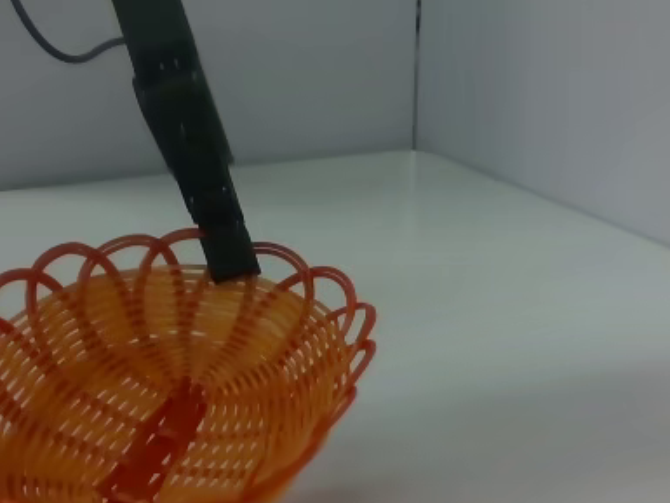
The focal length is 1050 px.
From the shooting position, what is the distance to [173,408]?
0.40 m

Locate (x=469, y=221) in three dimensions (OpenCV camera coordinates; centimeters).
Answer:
(9.5, -2.1, 75.3)

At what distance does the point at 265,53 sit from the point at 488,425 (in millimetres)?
514

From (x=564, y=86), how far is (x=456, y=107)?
14.5cm

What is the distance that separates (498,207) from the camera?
78.8 cm

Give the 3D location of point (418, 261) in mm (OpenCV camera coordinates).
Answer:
(53, 7, 669)

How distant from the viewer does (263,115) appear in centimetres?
91.2

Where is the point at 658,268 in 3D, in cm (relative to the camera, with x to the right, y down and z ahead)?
(19.8, 1.1, 66.1)

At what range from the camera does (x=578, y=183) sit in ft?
2.54

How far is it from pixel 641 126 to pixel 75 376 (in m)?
0.45

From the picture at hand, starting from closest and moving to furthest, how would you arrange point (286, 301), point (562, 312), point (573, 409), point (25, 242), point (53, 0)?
1. point (286, 301)
2. point (573, 409)
3. point (562, 312)
4. point (25, 242)
5. point (53, 0)

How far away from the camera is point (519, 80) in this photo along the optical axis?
0.82 m

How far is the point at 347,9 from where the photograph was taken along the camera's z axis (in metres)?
0.91

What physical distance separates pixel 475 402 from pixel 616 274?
206 millimetres

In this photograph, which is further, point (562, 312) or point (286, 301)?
point (562, 312)

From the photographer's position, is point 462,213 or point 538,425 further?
point 462,213

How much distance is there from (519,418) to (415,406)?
46mm

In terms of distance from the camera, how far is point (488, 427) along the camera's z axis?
46.0 centimetres

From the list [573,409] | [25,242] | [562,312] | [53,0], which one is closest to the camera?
[573,409]

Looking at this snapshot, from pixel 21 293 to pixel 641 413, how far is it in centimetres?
35.1

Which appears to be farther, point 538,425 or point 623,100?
point 623,100

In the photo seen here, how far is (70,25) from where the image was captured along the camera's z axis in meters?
0.83

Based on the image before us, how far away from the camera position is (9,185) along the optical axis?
0.85 metres
